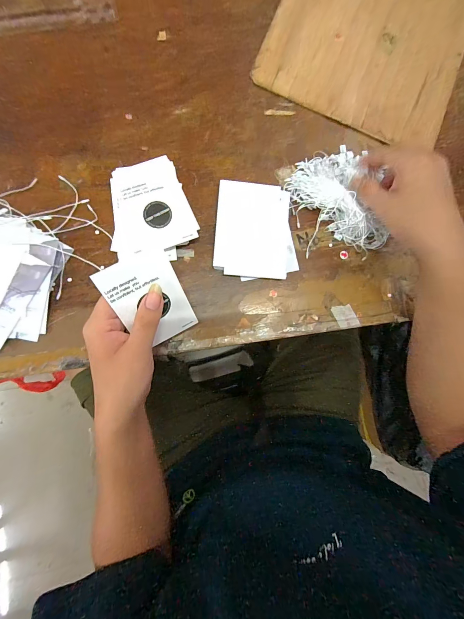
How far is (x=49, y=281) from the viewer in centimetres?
29.4

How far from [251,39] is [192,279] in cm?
30.6

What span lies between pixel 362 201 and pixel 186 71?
261 millimetres

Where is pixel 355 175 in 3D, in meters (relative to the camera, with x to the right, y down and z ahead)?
(0.143, -0.154, 0.327)

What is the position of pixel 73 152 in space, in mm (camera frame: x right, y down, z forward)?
(-178, -176, 317)

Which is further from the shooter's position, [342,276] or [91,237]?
[342,276]

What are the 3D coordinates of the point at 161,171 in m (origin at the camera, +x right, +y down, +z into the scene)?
(-0.076, -0.150, 0.307)

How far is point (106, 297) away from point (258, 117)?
283mm

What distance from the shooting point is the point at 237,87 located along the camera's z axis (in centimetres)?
34.3

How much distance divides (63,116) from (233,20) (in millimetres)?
238

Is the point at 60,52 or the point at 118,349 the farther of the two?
the point at 60,52

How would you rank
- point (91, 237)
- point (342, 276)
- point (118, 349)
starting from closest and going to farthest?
point (118, 349), point (91, 237), point (342, 276)

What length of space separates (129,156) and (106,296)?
0.190m

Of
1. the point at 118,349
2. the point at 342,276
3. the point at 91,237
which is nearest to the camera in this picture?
the point at 118,349

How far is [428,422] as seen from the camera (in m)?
0.324

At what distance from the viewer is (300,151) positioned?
34.5 cm

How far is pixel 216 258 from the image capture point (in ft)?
1.026

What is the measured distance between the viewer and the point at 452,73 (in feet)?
1.227

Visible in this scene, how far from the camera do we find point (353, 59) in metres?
0.354

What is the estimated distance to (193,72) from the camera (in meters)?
0.340

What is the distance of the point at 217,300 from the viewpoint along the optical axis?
0.322 meters

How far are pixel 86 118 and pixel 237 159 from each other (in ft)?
0.581
